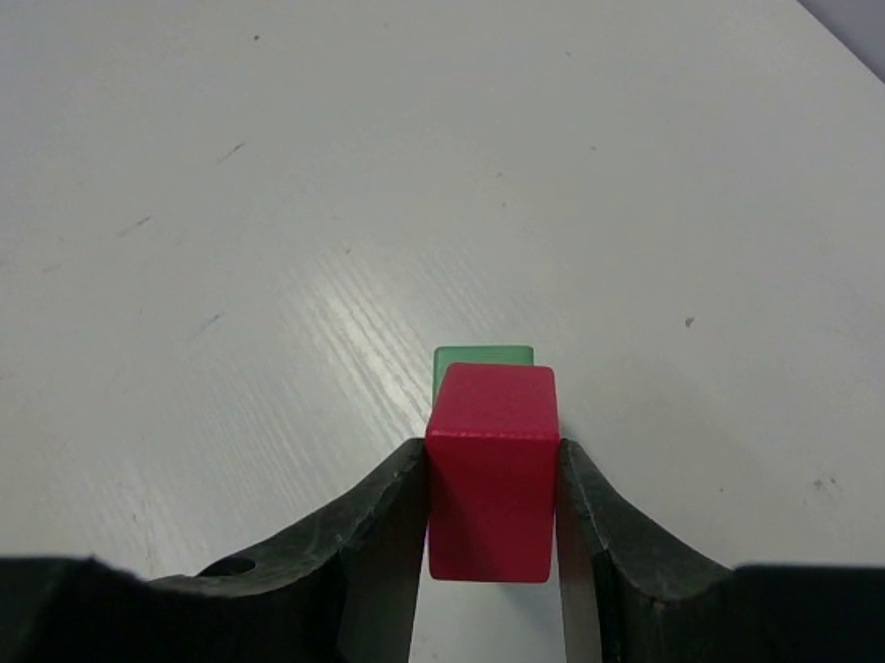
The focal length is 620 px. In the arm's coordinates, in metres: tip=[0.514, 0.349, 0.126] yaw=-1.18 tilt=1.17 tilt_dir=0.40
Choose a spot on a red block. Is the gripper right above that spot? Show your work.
Red block: pixel (493, 469)
Spot straight below the gripper: (491, 454)
Offset right in the image ≈ 0.001 m
Offset up in the image ≈ -0.005 m
Image right, in the arm's axes = (cos(yaw), sin(yaw)) = (cos(-1.18), sin(-1.18)) = (0.381, -0.925)
Image up, in the arm's axes = (-sin(yaw), cos(yaw)) = (0.925, 0.381)
Move = offset right · image right + offset up · image up = 0.001 · (0.381, -0.925) + (-0.005) · (0.925, 0.381) = (-0.004, -0.003) m
Target = tip + move = (0.514, 0.349) + (-0.004, -0.003) = (0.510, 0.346) m
Length of the move = √((-0.004)² + (-0.003)²) = 0.005 m
Lined up (within 0.02 m)? 0.005 < 0.02, so yes
